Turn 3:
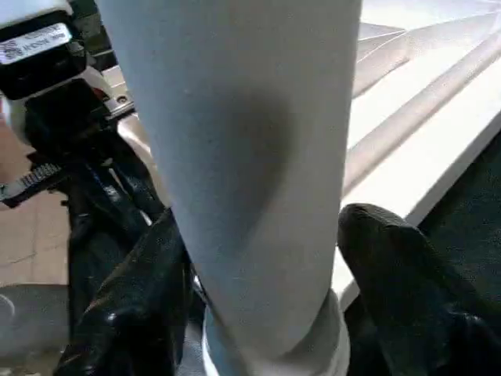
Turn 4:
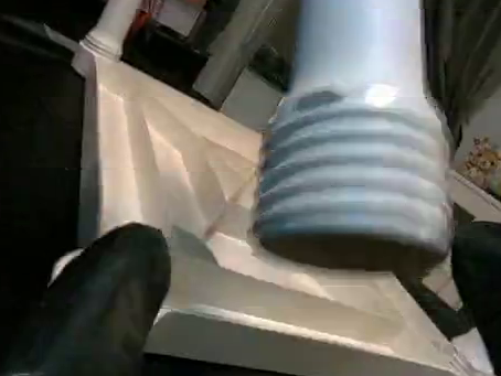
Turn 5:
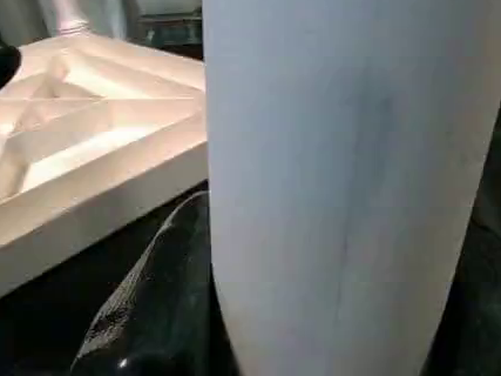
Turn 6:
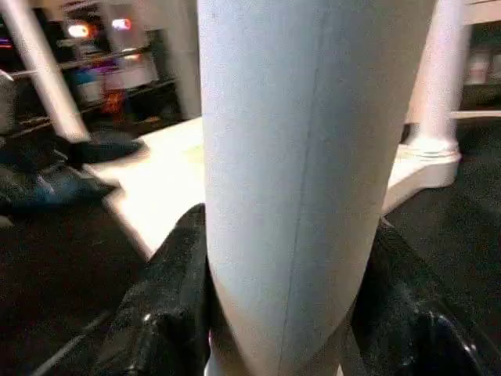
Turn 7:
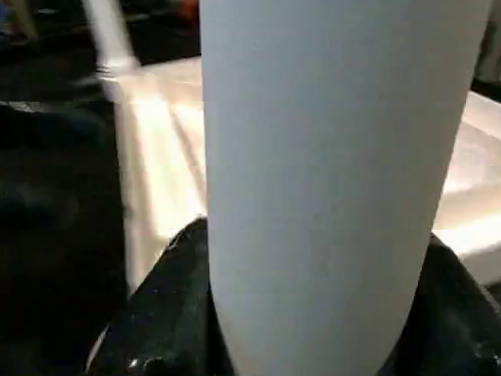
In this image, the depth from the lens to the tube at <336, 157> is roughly 50mm.
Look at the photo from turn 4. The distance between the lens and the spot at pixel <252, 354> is 280mm.
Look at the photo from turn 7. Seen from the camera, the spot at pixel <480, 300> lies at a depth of 63mm.
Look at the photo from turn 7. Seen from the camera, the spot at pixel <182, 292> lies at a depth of 66mm.
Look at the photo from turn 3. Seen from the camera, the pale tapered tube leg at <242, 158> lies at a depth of 52mm.
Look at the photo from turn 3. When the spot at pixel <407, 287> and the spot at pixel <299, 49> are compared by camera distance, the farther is the spot at pixel <407, 287>.
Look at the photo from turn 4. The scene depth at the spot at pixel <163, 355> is 247mm.
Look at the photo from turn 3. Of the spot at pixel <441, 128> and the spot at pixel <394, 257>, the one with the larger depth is the spot at pixel <441, 128>.
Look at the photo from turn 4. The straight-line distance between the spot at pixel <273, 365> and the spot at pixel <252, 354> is 23mm.
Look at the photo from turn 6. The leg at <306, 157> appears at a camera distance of 50mm.
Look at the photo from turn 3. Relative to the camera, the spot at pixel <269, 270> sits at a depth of 71mm.
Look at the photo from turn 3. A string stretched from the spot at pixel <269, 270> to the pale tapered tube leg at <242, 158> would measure 31mm.
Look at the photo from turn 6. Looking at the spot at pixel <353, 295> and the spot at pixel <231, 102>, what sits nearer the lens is the spot at pixel <231, 102>.
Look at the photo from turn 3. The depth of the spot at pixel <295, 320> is 88mm.
